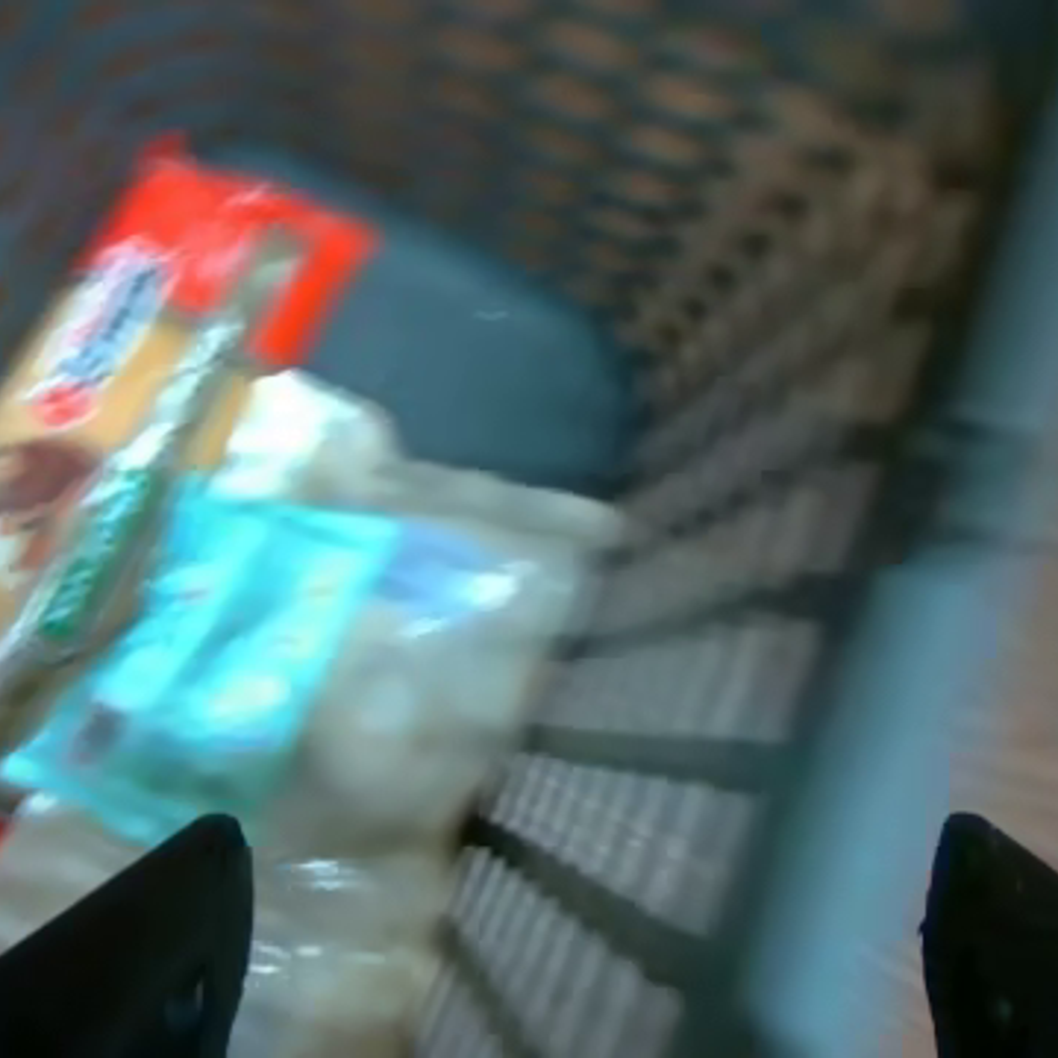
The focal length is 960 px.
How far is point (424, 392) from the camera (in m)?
0.400
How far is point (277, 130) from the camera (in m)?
0.376
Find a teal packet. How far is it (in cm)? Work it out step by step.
Pixel: (166, 739)
Opposite edges: (111, 826), (285, 506)
Apparent size = sqrt((285 - 111)^2 + (826 - 506)^2) = 364 px
True size: about 12.5 cm
Distance from the camera = focal length * true size / apparent size = 960 * 12.5 / 364 = 33.0 cm
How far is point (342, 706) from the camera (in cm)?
33.8
